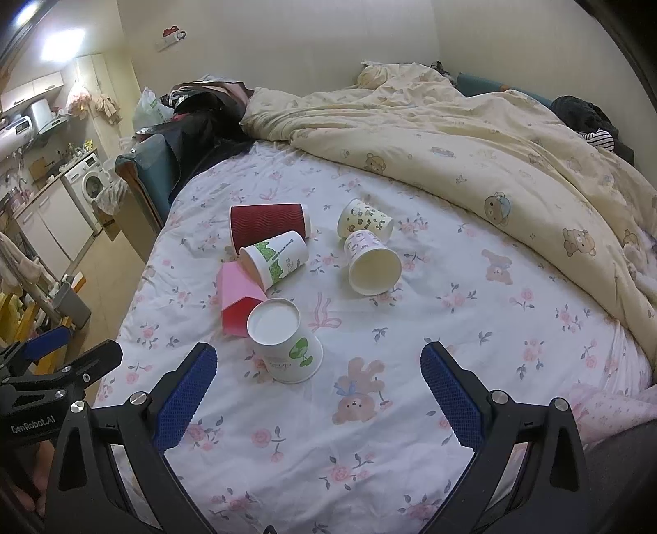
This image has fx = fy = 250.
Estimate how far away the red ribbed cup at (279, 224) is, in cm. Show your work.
True size ≈ 12.7 cm
Edge pixels: (230, 231), (309, 221)
Apparent size = √((309 − 230)² + (231 − 221)²) = 80 px
Depth = focal length × true size ÷ apparent size = 250 × 12.7 ÷ 80 = 39.7 cm
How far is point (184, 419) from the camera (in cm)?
7.4
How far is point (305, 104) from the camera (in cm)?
108.9
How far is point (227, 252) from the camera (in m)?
0.438
